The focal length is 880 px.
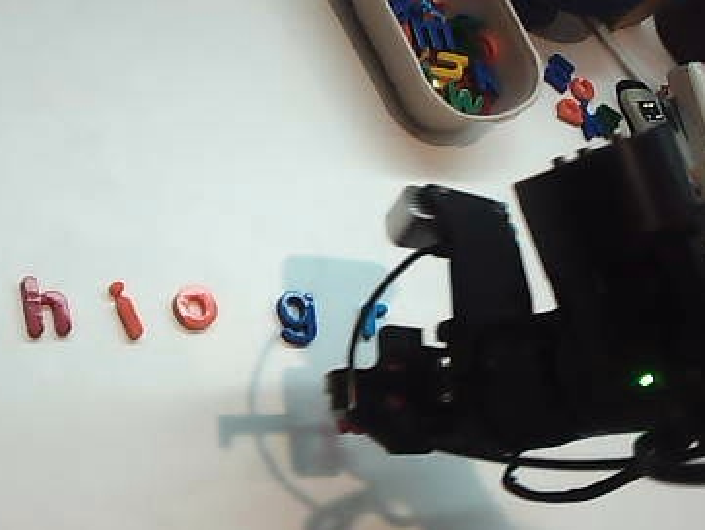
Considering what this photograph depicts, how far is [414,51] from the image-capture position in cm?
64.8

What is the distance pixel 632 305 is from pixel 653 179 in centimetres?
4.6

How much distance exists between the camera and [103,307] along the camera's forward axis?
1.527 feet

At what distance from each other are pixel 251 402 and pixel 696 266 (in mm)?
260

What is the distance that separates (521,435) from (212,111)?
0.297m

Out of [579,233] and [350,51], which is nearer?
[579,233]

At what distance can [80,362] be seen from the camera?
446 millimetres

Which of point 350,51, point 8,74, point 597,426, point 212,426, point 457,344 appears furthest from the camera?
point 350,51

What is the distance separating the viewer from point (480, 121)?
0.616 metres

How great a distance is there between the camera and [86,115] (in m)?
0.513

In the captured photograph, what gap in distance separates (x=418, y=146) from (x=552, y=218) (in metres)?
0.319

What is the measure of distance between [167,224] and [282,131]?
116 millimetres

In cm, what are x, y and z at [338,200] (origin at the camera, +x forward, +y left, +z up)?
(58.2, 0.9, 4.2)

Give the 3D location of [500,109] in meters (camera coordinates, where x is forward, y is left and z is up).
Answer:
(0.653, -0.107, 0.113)

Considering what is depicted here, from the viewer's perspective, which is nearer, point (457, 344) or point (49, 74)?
point (457, 344)

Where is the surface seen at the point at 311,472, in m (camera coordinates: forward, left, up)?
(0.484, 0.023, -0.116)

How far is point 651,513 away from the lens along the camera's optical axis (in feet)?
1.965

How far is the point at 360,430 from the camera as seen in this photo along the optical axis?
1.300 ft

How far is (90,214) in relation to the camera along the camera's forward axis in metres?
0.486

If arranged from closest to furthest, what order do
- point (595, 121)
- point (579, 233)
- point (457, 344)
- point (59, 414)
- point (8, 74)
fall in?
point (579, 233) → point (457, 344) → point (59, 414) → point (8, 74) → point (595, 121)

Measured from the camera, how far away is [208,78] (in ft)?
1.873

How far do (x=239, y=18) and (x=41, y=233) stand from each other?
0.225 m

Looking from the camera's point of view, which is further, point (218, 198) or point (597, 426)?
point (218, 198)
